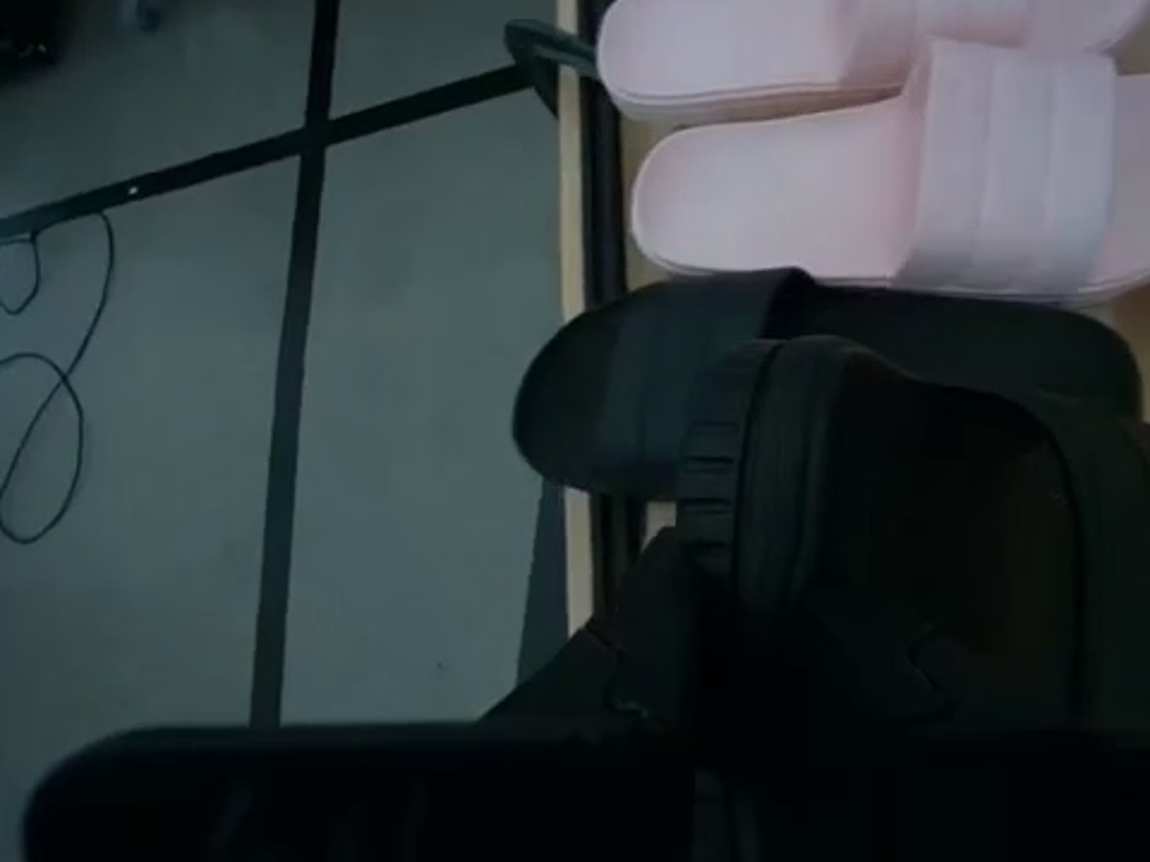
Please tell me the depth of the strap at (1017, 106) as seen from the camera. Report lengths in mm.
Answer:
290mm
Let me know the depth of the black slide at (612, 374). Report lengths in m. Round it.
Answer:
0.32m
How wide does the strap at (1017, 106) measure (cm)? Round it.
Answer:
7cm
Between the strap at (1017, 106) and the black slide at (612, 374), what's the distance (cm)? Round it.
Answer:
19cm
